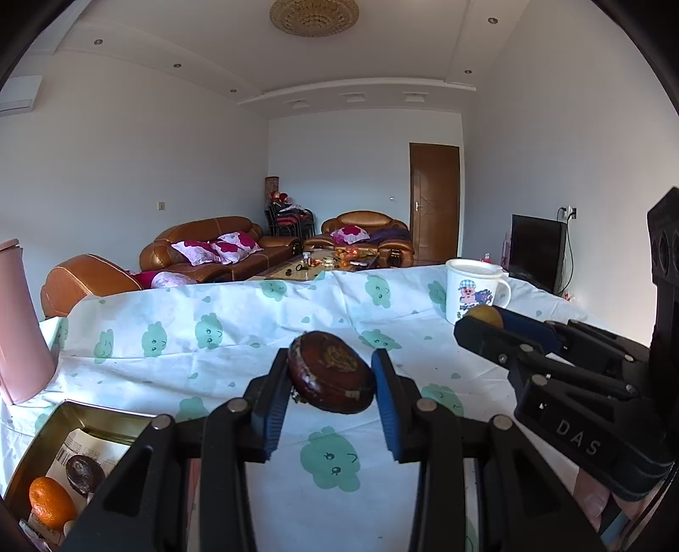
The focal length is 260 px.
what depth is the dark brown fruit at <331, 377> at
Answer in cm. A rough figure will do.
~10 cm

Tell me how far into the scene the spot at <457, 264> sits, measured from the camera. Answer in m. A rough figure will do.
~0.40 m

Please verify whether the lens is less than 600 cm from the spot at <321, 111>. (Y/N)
Y

